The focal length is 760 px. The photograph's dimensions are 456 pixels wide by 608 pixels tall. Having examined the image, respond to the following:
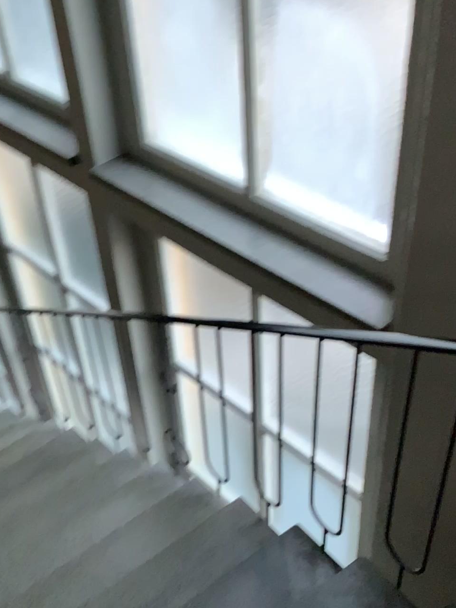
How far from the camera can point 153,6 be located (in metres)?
2.77

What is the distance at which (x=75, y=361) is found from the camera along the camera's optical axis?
16.0ft

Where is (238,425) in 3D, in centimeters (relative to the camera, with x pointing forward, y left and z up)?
(363, -5, -59)

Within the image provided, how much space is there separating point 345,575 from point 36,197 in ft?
9.92

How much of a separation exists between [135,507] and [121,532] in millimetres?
174

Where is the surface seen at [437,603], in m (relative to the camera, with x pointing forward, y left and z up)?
(2.65, -0.74, -1.06)

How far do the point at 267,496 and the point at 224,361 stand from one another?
2.16 ft

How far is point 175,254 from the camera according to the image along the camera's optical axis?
3604mm

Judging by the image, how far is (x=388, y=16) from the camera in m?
2.05

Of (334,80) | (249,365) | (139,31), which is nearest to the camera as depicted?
(334,80)

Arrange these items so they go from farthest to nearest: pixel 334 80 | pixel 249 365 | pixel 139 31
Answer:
pixel 249 365, pixel 139 31, pixel 334 80

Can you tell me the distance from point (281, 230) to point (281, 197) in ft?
0.38

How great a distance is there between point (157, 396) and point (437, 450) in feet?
6.19

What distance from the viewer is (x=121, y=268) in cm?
358

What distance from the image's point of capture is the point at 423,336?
2.13m

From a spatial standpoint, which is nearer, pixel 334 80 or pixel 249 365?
pixel 334 80

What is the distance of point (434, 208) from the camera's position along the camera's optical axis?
1.91m

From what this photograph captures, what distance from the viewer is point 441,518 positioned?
2.46 meters

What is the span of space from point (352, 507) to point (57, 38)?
2.09 metres

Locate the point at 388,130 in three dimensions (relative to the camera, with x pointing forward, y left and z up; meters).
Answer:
(2.22, -0.46, 0.50)

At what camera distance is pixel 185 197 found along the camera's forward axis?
2994mm

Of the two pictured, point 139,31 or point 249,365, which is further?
point 249,365
